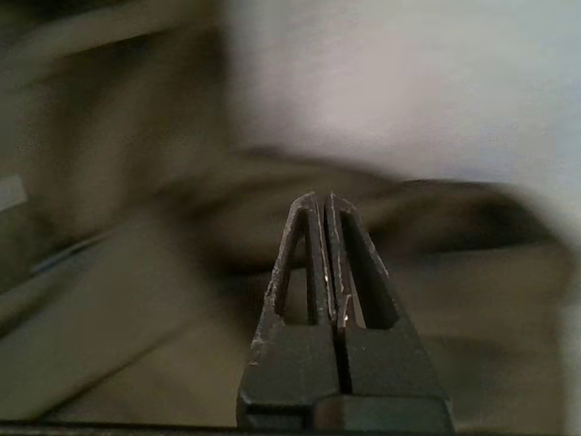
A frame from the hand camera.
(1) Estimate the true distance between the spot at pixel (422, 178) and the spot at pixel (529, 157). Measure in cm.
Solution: 5.1 centimeters.
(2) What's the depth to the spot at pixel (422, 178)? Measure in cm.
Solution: 19.8 centimeters.
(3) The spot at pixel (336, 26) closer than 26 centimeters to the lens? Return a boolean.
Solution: True
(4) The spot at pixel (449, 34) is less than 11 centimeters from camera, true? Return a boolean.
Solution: False
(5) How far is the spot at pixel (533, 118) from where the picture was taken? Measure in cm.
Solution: 18.8 centimeters.
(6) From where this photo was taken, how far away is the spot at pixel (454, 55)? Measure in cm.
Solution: 19.1 centimeters.
